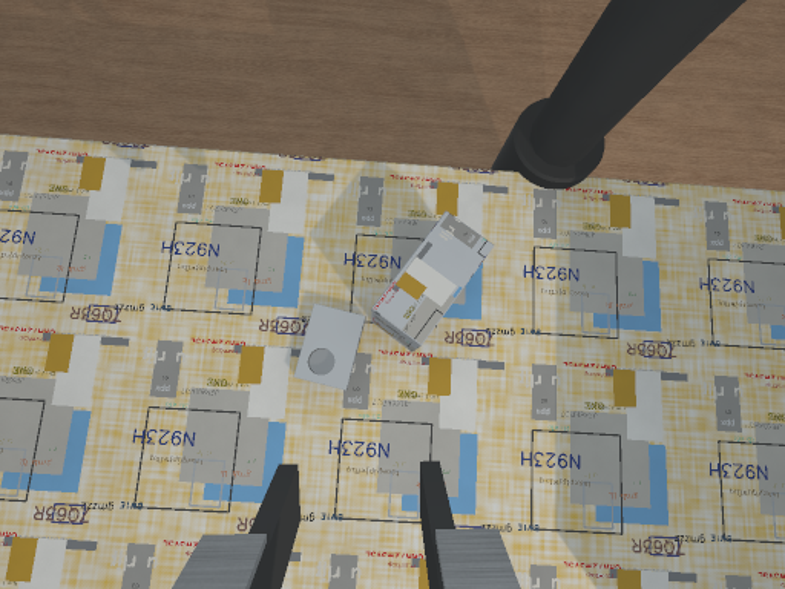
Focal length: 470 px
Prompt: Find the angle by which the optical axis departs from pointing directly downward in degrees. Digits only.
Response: 10

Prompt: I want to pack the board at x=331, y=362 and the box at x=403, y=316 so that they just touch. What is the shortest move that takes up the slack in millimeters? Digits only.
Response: 7

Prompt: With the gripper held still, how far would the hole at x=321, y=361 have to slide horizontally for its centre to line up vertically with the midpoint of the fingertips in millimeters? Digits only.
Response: 68

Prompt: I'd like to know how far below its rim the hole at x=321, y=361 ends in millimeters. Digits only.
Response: 11

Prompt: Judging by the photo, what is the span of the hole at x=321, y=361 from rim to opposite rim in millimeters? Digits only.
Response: 24

